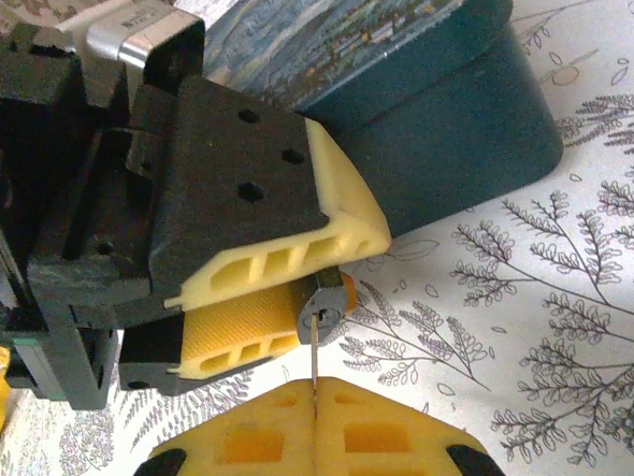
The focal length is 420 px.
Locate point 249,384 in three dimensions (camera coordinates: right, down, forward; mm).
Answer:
(-32, 70, 201)

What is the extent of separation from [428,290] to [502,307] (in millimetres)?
29

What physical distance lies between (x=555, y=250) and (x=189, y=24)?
149 millimetres

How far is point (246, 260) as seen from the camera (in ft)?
0.313

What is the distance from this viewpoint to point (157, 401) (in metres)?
0.239

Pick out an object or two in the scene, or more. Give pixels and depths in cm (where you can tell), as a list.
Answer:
- key (314, 359)
- padlock (325, 302): 11.9 cm

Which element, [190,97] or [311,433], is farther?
[190,97]

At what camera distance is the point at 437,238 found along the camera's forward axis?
0.567ft

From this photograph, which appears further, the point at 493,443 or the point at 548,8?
the point at 548,8

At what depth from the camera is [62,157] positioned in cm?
8.1

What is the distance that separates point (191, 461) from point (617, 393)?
0.116 m

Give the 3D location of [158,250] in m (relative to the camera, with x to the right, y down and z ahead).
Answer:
(-0.030, 0.002, 0.078)

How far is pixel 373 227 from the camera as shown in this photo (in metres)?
0.109

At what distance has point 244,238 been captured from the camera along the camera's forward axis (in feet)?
0.278

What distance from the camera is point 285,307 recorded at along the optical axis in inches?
4.96

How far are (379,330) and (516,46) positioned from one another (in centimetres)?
10.9

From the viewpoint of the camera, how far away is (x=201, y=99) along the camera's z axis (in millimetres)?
106

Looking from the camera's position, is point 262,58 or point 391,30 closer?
point 391,30
